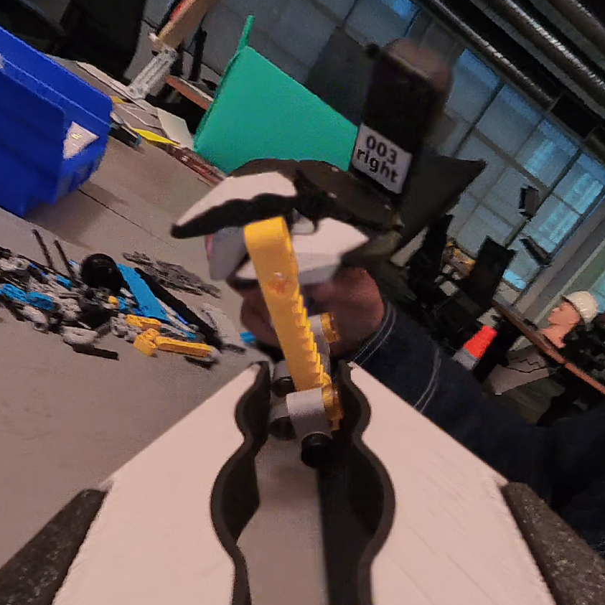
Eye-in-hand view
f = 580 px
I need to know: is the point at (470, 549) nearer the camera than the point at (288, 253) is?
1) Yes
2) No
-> 1
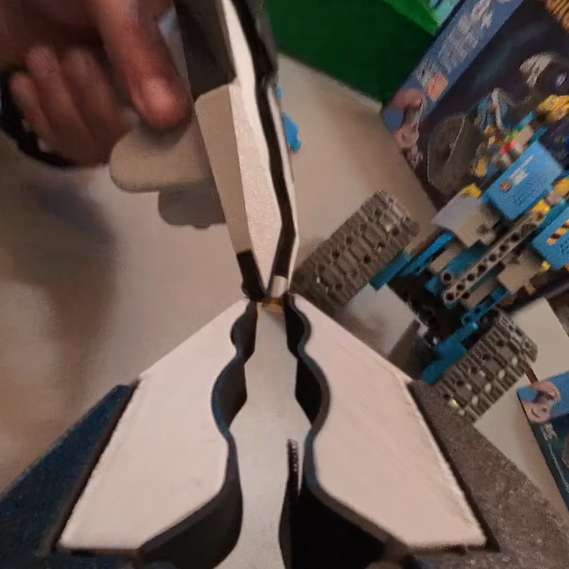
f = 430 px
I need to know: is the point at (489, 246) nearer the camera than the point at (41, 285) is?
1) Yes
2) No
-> 2
